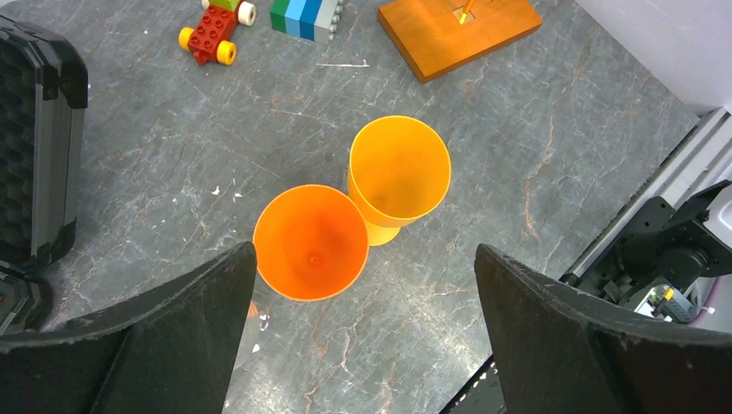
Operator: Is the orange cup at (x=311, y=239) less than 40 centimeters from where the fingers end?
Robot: yes
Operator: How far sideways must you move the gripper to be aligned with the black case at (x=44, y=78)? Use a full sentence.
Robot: With respect to the gripper tips, the lateral displacement of the black case is 22.7 centimeters left.
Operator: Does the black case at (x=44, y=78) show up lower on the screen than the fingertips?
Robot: No.
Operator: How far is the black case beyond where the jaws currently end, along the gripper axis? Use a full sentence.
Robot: Looking down the gripper's axis, the fingertips are behind the black case by 15.7 centimeters.
